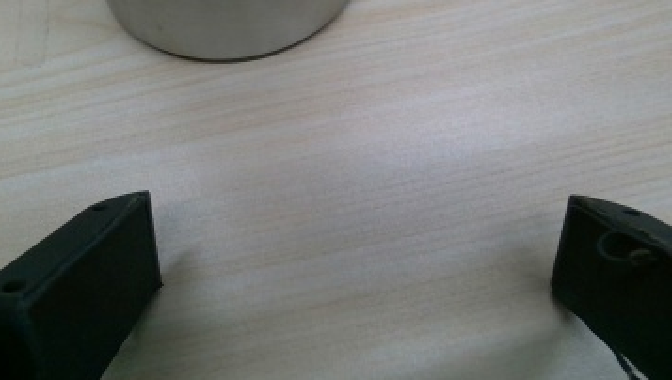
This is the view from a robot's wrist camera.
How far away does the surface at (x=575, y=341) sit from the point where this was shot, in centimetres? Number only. 9.8
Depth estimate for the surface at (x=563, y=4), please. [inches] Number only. 7.0
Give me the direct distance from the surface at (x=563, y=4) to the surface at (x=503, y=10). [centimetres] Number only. 2.6
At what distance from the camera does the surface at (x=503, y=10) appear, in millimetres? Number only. 175
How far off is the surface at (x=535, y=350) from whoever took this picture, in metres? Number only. 0.097
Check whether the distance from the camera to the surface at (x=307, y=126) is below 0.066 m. No.
